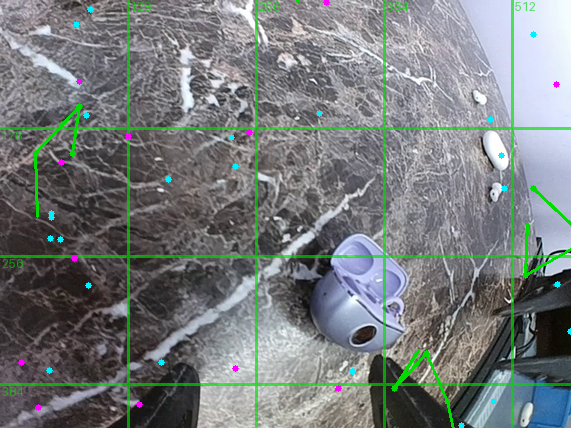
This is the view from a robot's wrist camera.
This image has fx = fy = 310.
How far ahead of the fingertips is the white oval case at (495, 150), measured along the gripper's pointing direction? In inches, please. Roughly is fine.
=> Close to 11in.
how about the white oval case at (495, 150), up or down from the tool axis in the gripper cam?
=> Up, in its own frame.
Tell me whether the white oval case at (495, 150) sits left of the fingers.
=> nope
